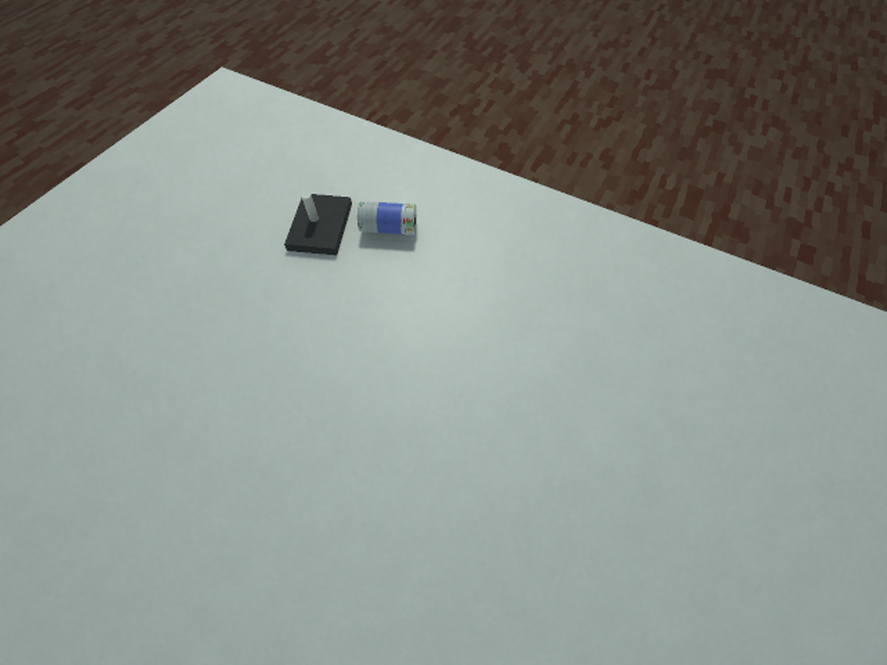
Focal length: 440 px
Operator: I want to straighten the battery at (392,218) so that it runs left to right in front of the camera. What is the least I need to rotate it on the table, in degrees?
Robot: 4°
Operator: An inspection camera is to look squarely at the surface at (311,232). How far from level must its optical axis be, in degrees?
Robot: 90°
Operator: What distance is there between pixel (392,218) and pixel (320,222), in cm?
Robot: 9 cm
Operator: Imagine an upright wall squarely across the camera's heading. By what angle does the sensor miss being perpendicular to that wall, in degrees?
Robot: 29°
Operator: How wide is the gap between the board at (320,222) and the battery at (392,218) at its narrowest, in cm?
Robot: 2 cm
